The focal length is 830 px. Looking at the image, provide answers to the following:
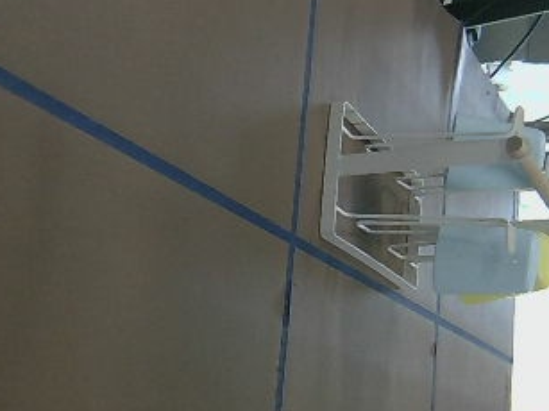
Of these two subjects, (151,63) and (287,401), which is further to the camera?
(287,401)

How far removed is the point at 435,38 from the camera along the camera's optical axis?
109.1 cm

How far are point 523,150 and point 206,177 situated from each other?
0.261 metres

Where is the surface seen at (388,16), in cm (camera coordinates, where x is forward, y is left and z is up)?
(94.6, -12.1, 20.2)

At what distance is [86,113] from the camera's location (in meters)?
0.490

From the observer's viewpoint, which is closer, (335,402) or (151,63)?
(151,63)

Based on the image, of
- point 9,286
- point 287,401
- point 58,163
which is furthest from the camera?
point 287,401

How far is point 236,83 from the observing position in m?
0.648

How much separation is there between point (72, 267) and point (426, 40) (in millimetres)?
703

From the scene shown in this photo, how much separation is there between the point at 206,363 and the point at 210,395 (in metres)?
0.024

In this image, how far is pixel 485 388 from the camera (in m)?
1.233

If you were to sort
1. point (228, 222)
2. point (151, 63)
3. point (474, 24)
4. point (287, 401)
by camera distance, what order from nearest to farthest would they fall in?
point (151, 63) < point (228, 222) < point (287, 401) < point (474, 24)

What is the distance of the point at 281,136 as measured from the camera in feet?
2.326

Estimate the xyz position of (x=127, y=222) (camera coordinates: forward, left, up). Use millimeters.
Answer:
(517, 92, -10)

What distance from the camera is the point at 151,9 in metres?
0.556

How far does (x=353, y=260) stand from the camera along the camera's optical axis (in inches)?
32.63

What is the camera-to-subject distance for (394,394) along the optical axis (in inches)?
35.84

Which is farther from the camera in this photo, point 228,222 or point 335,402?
point 335,402

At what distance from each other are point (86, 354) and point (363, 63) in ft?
1.656

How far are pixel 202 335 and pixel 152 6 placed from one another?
8.91 inches

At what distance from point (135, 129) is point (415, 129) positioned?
54.2 centimetres

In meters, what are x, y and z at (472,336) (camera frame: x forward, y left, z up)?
(1.187, -0.275, -0.185)

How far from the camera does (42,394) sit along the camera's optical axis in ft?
1.436
